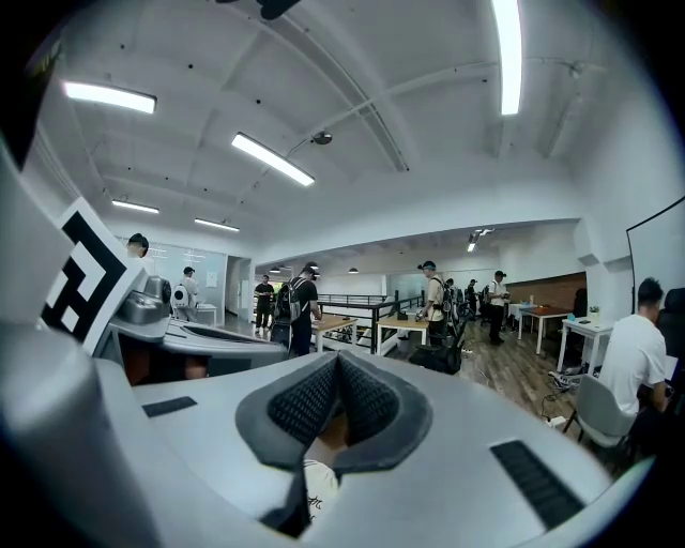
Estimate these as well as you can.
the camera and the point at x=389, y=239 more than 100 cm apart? yes
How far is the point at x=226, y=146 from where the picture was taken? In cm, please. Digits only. 207.8
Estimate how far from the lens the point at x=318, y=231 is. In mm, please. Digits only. 3695
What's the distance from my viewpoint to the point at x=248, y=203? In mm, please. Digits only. 4025
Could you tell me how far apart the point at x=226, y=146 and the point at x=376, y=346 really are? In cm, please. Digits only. 451.9
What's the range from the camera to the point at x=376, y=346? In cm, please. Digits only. 275.5
